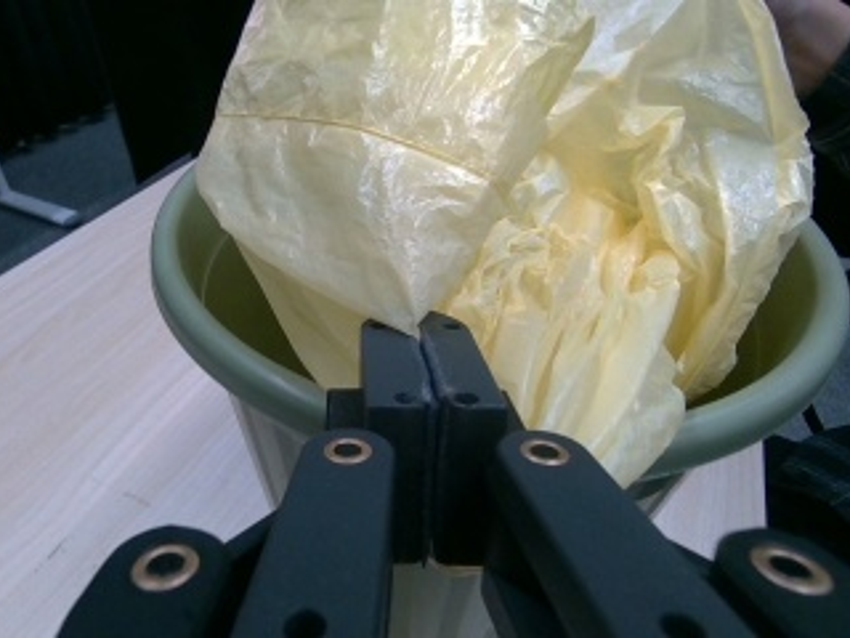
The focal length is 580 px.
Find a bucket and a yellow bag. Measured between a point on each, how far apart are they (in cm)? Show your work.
Bucket: at (290, 402), depth ≈ 12.2 cm
Yellow bag: at (516, 166), depth ≈ 11.6 cm
Offset in the image plane ≈ 6.7 cm
Depth offset = 12.2 − 11.6 = 0.6 cm
Distance = √(offset in the image plane² + depth offset²) = √(6.7² + 0.6²) = 6.7 cm
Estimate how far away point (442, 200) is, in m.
0.109
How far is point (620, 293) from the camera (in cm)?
12.2
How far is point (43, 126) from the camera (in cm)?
251.9
